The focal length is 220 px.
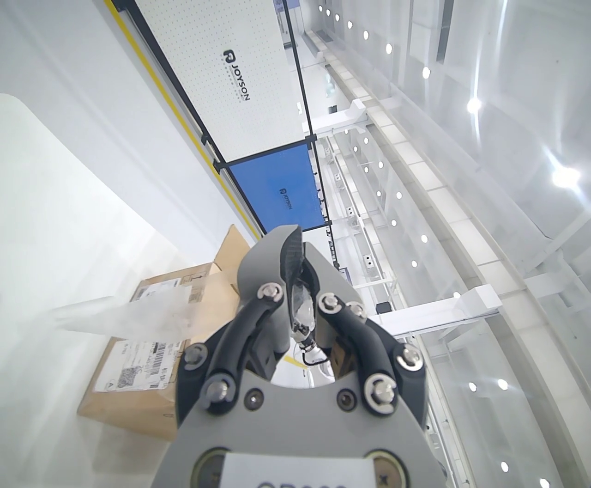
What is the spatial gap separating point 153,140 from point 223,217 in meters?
0.983

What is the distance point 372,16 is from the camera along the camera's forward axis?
18.491 ft

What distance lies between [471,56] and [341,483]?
6.201 metres

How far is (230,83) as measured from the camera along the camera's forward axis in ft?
6.113

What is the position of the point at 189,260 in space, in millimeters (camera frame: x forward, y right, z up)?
(596, -306, -46)

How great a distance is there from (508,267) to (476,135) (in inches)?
110.60

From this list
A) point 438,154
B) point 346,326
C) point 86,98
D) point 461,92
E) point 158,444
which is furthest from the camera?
point 438,154

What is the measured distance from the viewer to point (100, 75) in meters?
1.138

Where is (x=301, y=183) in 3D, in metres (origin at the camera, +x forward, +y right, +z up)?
(2.852, 0.006, 0.782)

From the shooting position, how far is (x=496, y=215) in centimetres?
438.8

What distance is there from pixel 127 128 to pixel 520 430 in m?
7.756

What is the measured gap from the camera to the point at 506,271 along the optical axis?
4.331 m

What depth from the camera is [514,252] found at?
4.222 m

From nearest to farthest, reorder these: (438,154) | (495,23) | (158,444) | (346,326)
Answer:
(346,326)
(158,444)
(495,23)
(438,154)

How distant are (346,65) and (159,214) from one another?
800.6cm

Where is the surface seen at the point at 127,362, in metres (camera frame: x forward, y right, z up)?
(0.292, -0.243, -0.165)

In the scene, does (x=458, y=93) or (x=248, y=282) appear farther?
(x=458, y=93)

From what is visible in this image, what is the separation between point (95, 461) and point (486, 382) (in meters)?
7.152

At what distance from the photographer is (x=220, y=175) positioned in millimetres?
2536

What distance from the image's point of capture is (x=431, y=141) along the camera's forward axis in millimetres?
5421

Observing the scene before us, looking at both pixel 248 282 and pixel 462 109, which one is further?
pixel 462 109

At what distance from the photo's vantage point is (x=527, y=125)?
3362mm

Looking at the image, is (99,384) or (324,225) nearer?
(99,384)
